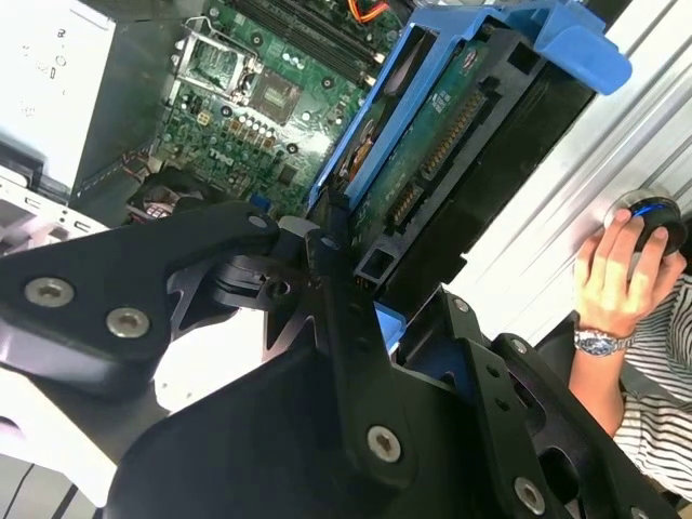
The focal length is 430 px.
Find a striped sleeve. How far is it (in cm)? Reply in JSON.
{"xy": [654, 433], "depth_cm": 61.1}
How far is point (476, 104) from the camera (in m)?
0.11
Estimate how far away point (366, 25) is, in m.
0.38
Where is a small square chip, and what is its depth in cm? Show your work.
Location: (275, 96)
Edge pixels: (256, 87), (295, 107)
Apparent span = sqrt((295 - 256)^2 + (107 - 87)^2) = 44 px
Physical span ≈ 4.1 cm
Distance from the camera = focal length * physical span / apparent span = 430 * 4.1 / 44 = 40.1 cm
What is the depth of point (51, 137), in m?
0.30
